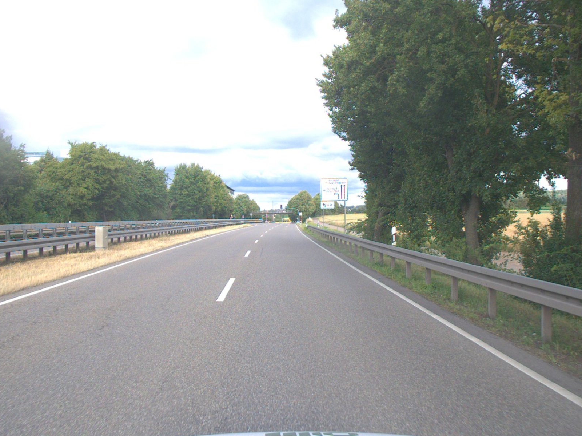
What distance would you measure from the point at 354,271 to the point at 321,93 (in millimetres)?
18286

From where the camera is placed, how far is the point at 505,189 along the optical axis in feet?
53.8

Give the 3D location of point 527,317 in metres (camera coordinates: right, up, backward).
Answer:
(4.03, -1.62, -10.11)

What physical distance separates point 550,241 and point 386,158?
20.3 metres

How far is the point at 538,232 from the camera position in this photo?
1311 cm

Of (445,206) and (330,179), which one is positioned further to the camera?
(330,179)

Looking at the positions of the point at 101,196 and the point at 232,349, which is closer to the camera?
the point at 232,349

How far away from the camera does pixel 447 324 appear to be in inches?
338

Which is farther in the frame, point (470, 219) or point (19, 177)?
point (19, 177)

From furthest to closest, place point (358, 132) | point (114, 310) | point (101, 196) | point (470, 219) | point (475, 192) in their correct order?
1. point (101, 196)
2. point (358, 132)
3. point (470, 219)
4. point (475, 192)
5. point (114, 310)

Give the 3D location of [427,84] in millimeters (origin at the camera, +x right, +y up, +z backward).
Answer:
(3892, 3635, -16799)

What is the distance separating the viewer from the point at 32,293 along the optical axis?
1109 cm

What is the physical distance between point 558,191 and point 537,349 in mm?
6621

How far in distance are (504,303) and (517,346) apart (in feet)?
15.7

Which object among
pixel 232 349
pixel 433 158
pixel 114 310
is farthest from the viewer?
pixel 433 158

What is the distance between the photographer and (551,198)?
617 inches

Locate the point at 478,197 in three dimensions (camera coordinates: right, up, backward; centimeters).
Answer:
(592, 61, -1863)

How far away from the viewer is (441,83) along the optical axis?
16.0m

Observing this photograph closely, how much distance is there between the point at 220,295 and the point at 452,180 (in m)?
10.4

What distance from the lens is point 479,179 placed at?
57.0ft

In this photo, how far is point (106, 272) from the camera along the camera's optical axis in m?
15.4

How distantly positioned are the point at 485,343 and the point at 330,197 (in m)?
47.1

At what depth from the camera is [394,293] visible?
1183cm
